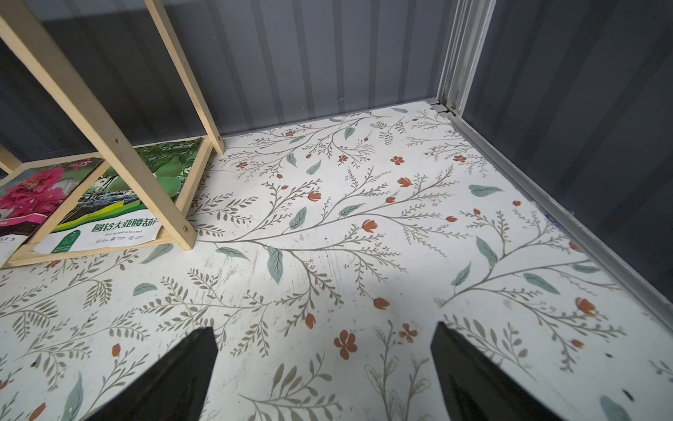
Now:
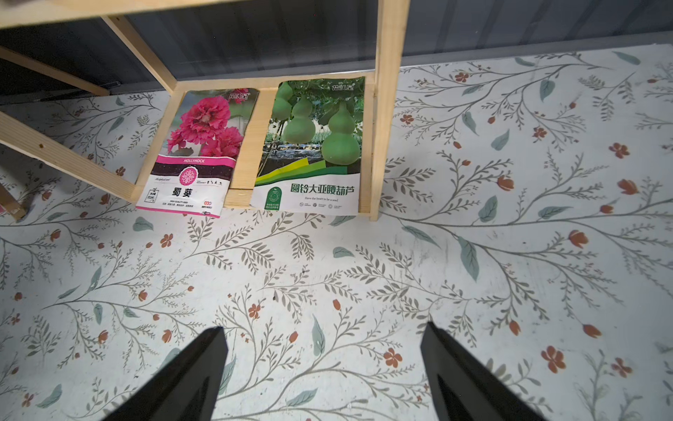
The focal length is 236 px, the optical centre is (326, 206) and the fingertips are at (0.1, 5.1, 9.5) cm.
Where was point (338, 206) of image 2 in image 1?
[140, 236]
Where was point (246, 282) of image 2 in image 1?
[4, 354]
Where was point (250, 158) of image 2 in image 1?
[65, 212]
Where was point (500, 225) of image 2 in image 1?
[307, 229]
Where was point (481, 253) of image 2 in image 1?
[287, 256]
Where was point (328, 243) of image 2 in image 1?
[131, 282]
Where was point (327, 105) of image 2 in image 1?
[161, 159]
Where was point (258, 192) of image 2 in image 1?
[51, 238]
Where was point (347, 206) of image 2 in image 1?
[149, 234]
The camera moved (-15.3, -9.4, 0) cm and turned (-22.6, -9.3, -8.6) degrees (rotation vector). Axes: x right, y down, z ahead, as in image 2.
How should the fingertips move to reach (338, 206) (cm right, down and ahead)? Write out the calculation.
Match in image 1: (140, 236)
Lens distortion: small
Without the rotation = (140, 236) rotated by (22.6, 9.3, 8.6) degrees = (193, 119)
Parallax in x = 193 - 338 = -145 px
Pixels from centre = 193 - 326 = -133 px
Depth = (focal length · move right - pixels from centre · move ahead) / parallax = (236 · (-15.3) - (-133) · 0) / (-145) = (-3610.8 - 0) / (-145) = -3610.8 / (-145) = 24.9 cm
Right of the camera = (x - centre x) · depth / focal length = (338 - 326) · 24.9 / 236 = 1.3 cm
Down from the camera = (y - centre y) · depth / focal length = (206 - 206) · 24.9 / 236 = 0.0 cm
From the fingertips = (right, down, depth) - fingertips = (1.3, 0.0, 24.9) - (0.1, 5.1, 9.5) = (1.2, -5.1, 15.4) cm
Between the fingers? no
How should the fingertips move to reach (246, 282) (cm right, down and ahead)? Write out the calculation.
Match in image 1: (4, 354)
Lens distortion: small
Without the rotation = (4, 354) rotated by (22.6, 9.3, 8.6) degrees = (110, 199)
Parallax in x = 110 - 246 = -136 px
Pixels from centre = 110 - 326 = -216 px
Depth = (focal length · move right - pixels from centre · move ahead) / parallax = (236 · (-15.3) - (-216) · 0) / (-136) = (-3610.8 - 0) / (-136) = -3610.8 / (-136) = 26.6 cm
Right of the camera ≈ -8.9 cm
Down from the camera ≈ 8.0 cm
From the fingertips = (right, down, depth) - fingertips = (-8.9, 8.0, 26.6) - (0.1, 5.1, 9.5) = (-9.0, 2.9, 17.1) cm
Between the fingers? no
